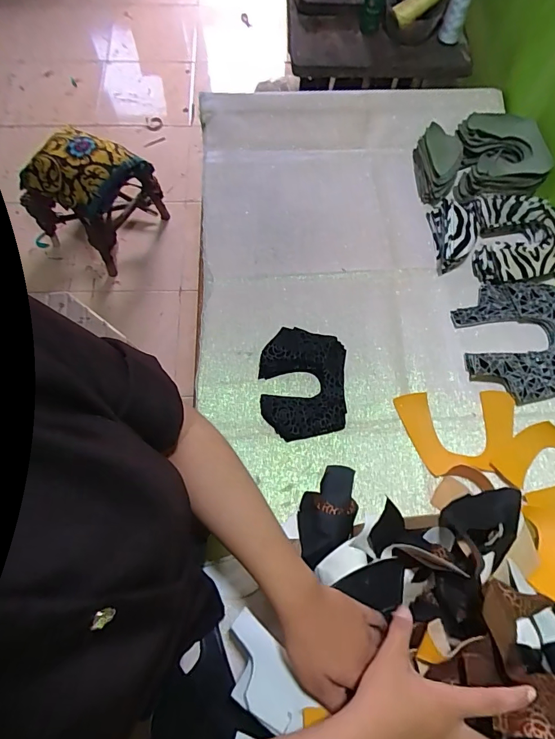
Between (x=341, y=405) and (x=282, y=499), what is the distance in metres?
0.157

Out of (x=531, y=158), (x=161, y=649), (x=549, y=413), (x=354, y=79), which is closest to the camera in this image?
(x=161, y=649)

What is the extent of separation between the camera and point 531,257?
0.695 m

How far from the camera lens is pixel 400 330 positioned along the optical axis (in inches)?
26.99

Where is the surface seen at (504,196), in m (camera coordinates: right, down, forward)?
(0.398, -0.304, 0.746)

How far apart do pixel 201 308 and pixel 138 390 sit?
1.170 ft

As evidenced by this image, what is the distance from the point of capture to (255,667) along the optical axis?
430 mm

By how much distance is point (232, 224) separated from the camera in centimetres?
76.9

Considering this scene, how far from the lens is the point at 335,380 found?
62.4 cm

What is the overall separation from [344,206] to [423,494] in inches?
20.31

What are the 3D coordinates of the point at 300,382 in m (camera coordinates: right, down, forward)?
(0.036, 0.021, 0.661)

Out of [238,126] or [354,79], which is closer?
[238,126]

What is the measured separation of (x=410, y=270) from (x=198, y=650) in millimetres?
656

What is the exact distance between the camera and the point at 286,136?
842 mm

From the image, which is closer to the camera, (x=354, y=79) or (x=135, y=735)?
(x=135, y=735)

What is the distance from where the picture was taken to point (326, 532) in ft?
1.801

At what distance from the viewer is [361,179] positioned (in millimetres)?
803

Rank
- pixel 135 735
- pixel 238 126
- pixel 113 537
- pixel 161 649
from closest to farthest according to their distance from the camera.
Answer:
pixel 113 537 → pixel 161 649 → pixel 135 735 → pixel 238 126

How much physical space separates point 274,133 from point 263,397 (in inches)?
21.83

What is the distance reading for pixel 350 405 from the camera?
643mm

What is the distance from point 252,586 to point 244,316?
1.290 ft

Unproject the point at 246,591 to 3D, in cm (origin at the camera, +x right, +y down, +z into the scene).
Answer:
(-4.0, 29.0, 55.2)

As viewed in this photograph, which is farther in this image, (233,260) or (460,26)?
(460,26)
